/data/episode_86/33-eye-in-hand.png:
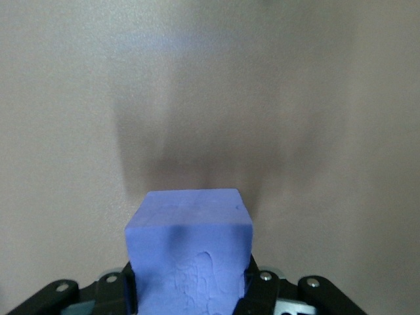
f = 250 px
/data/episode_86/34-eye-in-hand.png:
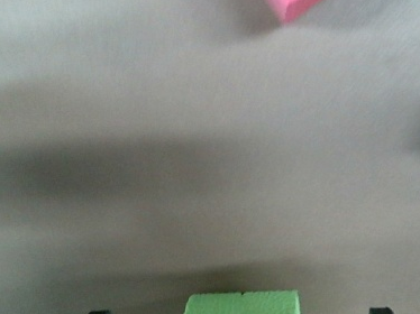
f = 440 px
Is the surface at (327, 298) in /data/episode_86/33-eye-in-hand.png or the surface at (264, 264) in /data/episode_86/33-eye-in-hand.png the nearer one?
the surface at (327, 298) in /data/episode_86/33-eye-in-hand.png
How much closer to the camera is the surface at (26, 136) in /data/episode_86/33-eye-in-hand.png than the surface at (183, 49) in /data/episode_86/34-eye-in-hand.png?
7 cm
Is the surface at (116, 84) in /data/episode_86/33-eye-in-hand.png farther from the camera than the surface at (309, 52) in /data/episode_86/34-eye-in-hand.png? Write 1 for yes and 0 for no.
0
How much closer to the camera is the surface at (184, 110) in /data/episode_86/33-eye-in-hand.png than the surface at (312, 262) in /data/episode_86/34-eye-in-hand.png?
7 cm
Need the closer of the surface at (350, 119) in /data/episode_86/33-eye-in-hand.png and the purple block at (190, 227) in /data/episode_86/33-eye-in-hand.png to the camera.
the purple block at (190, 227) in /data/episode_86/33-eye-in-hand.png
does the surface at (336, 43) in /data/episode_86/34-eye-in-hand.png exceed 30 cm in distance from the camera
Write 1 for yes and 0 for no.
0
